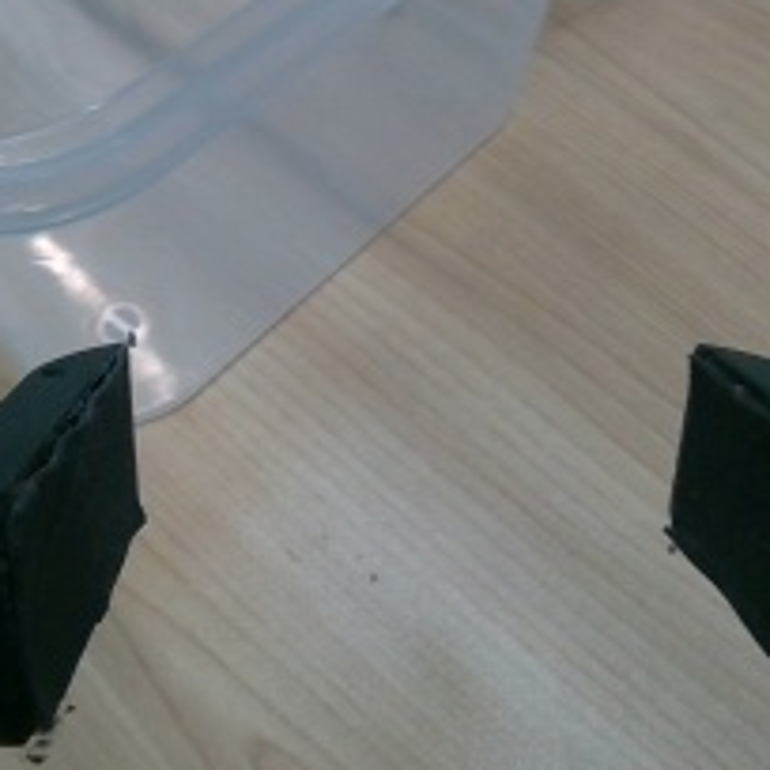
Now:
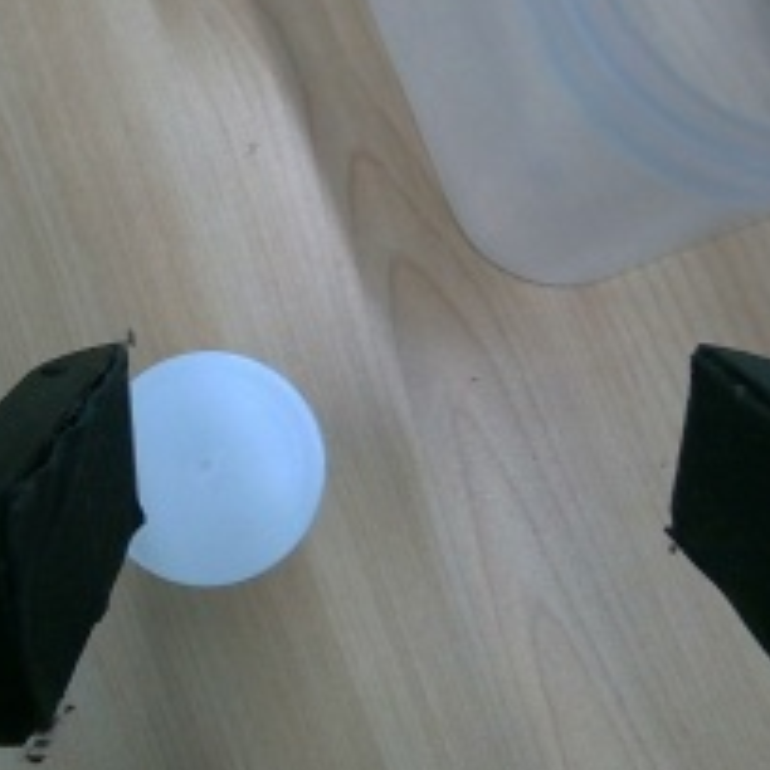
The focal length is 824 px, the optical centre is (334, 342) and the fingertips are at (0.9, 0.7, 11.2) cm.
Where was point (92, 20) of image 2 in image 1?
out of view
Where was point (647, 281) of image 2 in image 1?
[240, 378]
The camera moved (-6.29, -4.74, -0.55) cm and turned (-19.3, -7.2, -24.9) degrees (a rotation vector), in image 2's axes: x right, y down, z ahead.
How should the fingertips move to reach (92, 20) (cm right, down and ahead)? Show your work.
Same point in image 1: out of view, so can't triangulate
Depth by eye ≈ 20.5 cm
Right of the camera = (x − centre x) × depth / focal length = (92 − 334) × 20.5 / 824 = -6.0 cm
Down from the camera = (y − centre y) × depth / focal length = (20 − 342) × 20.5 / 824 = -8.0 cm
From the fingertips = (right, down, depth) − fingertips = (-6.0, -8.0, 20.5) − (0.9, 0.7, 11.2) = (-6.9, -8.7, 9.3) cm
Is that point where the fingertips would close? no
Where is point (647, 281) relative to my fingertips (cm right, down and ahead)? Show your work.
Same point in image 1: (240, 378)
Lens distortion: small
With the camera's turn undone = (240, 378) rotated by (19.3, 7.2, 24.9) degrees = (395, 80)
Disparity in x = 395 − 647 = -252 px
Pixels from centre = 395 − 334 = 61 px
Depth = (focal length × move right − pixels from centre × move ahead) / disparity = (824 × (-6.29) − 61 × (-0.55)) / (-252) = (-5182.96 − (-33.55)) / (-252) = -5149.41 / (-252) = 20.4 cm
Right of the camera = (x − centre x) × depth / focal length = (647 − 334) × 20.4 / 824 = 7.7 cm
Down from the camera = (y − centre y) × depth / focal length = (281 − 342) × 20.4 / 824 = -1.5 cm
From the fingertips = (right, down, depth) − fingertips = (7.7, -1.5, 20.4) − (0.9, 0.7, 11.2) = (6.8, -2.2, 9.2) cm
Is that point where the fingertips would close? no
